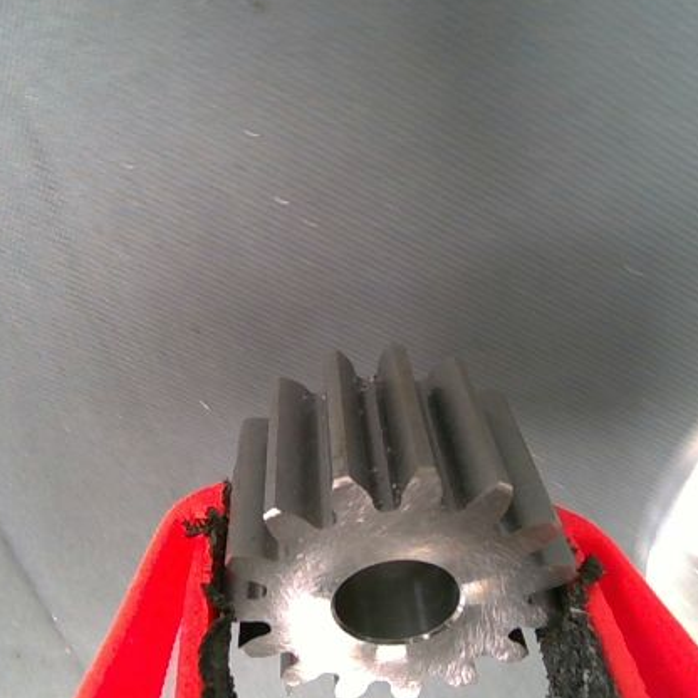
Width-wise, the steel planetary gear comes in at 3.8 cm.
Seen from the camera, the steel planetary gear lies at a depth of 7.2 cm.
